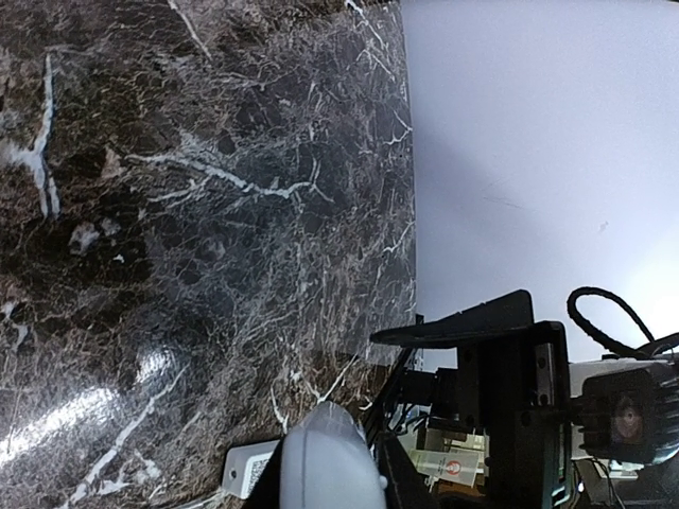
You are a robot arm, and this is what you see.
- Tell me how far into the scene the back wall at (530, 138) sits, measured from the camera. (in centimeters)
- I'd say 61.0 centimeters.
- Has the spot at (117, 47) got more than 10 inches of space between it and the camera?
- No
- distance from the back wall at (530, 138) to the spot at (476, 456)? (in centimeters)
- Approximately 73.0 centimeters.
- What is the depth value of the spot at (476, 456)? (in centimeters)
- Roughly 74.5 centimeters.
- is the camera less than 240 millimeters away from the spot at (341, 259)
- No
